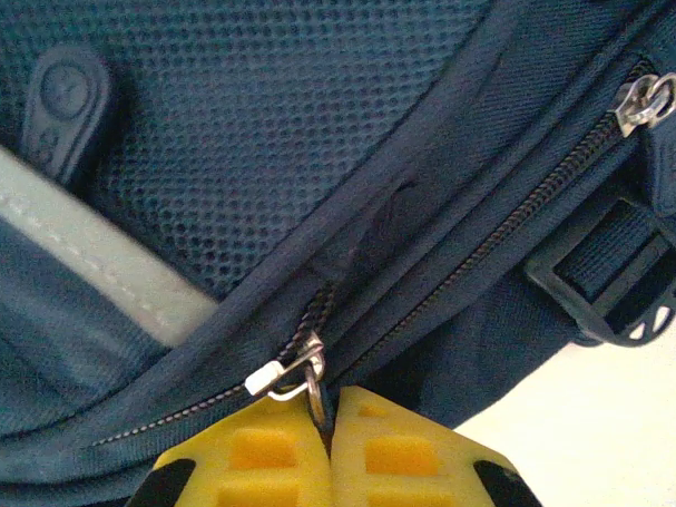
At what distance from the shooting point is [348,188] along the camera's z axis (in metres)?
0.064

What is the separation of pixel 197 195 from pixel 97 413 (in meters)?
0.041

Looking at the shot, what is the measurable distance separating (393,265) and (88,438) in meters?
0.062

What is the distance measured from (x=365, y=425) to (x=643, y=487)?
0.140 meters

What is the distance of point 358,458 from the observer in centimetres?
6.4

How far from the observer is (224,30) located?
0.062m

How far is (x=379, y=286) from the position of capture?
3.13 inches

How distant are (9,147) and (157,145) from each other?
2.1 cm

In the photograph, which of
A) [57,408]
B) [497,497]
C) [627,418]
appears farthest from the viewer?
[627,418]

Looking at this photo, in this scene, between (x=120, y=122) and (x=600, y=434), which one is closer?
(x=120, y=122)

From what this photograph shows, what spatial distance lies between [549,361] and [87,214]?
0.492 feet

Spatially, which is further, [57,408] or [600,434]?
[600,434]

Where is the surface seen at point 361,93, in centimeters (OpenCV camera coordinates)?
(0.3, -2.3, 6.3)

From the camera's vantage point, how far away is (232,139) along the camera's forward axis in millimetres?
66

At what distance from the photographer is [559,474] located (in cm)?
15.4

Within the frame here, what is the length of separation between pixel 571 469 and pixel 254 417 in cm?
13.3

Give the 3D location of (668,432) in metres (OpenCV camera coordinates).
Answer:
(0.115, 0.063, 0.154)

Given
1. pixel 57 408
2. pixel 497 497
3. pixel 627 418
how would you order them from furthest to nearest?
pixel 627 418, pixel 57 408, pixel 497 497

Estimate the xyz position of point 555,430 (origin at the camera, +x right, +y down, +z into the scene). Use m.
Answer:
(0.076, 0.062, 0.154)

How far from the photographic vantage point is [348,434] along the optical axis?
0.071m

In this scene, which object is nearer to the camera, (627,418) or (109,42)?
(109,42)

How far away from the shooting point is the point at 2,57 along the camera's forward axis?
60 mm

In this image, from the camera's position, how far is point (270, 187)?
0.213 feet
